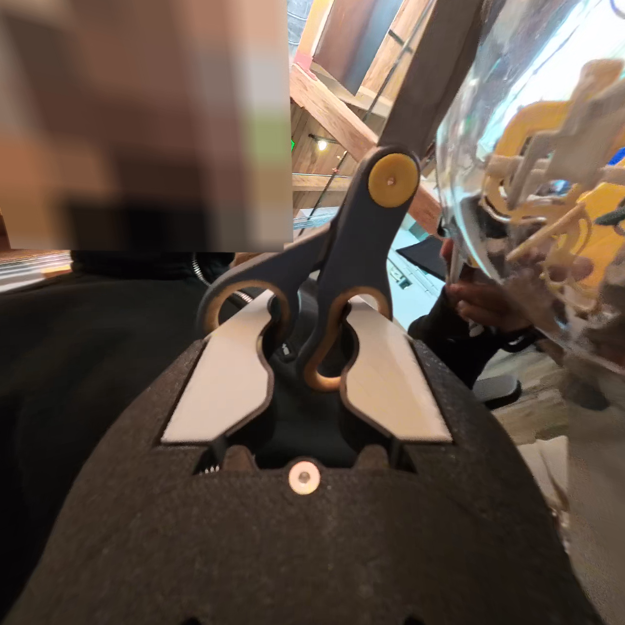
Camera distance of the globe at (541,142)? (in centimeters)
10.5cm
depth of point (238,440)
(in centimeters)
6.5cm
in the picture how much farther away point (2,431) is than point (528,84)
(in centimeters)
4.8cm
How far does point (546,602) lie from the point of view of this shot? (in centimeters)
3.8cm
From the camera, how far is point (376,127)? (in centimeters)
419.8cm
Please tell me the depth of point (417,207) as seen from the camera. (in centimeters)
180.1cm
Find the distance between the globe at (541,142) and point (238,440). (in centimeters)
15.4cm
